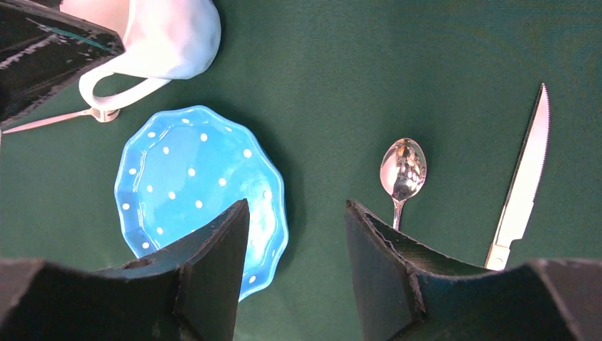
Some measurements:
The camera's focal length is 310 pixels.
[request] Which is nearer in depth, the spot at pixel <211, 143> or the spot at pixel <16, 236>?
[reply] the spot at pixel <211, 143>
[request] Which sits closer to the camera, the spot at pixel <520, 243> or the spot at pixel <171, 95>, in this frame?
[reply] the spot at pixel <520, 243>
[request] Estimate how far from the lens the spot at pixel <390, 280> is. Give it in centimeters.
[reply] approx. 7.7 cm
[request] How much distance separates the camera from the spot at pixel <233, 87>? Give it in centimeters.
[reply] approx. 28.7 cm
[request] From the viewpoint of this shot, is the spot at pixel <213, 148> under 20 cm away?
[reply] no
